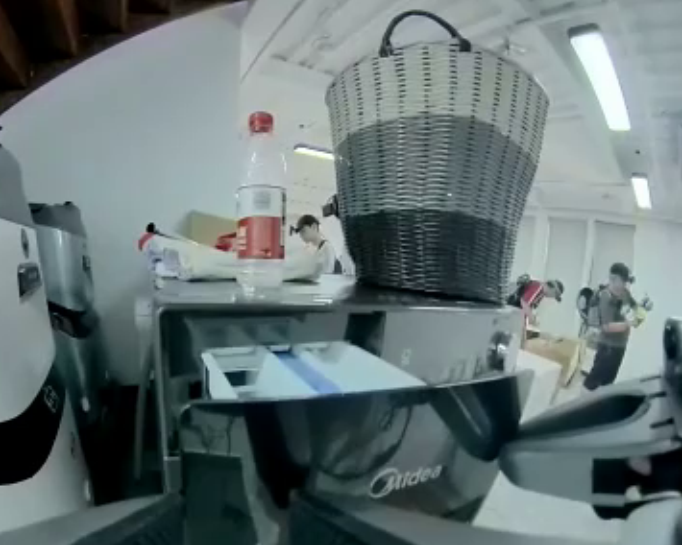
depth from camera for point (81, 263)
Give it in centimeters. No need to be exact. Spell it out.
Eighty-two centimetres.
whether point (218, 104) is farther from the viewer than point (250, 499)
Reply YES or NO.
YES.
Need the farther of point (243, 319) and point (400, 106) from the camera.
Point (400, 106).
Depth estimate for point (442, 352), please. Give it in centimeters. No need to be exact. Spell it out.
Thirty-four centimetres.
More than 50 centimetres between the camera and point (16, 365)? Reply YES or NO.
NO.
